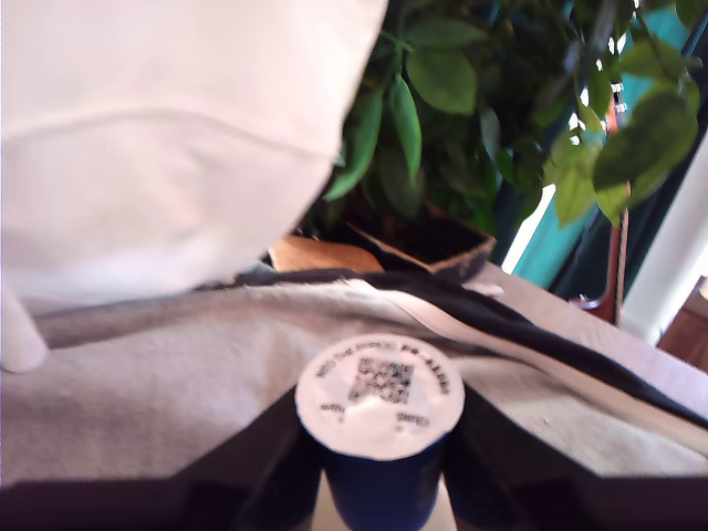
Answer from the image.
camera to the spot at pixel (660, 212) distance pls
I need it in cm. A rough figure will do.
Roughly 130 cm.
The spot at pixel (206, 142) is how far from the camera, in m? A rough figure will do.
Looks like 0.24 m.
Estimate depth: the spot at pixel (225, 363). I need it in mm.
Depth: 279 mm.
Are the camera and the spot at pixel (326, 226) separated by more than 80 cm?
nope
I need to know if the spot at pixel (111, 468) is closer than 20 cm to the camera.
nope
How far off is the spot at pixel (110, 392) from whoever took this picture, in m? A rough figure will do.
About 0.24 m from the camera.
